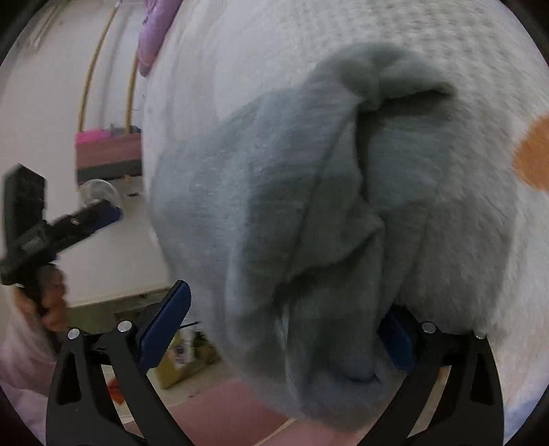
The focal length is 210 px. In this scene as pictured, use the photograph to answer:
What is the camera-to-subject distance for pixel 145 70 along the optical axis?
0.745 metres

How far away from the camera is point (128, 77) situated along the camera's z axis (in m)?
1.467

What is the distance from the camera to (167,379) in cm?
137.3

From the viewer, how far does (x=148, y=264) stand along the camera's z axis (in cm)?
186.7

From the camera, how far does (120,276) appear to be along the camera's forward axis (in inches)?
65.72

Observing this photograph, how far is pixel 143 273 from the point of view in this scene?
6.044 feet

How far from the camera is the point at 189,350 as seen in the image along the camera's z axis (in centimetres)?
156.3

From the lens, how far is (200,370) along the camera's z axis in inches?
64.28

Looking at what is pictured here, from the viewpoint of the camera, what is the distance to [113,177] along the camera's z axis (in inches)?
51.06
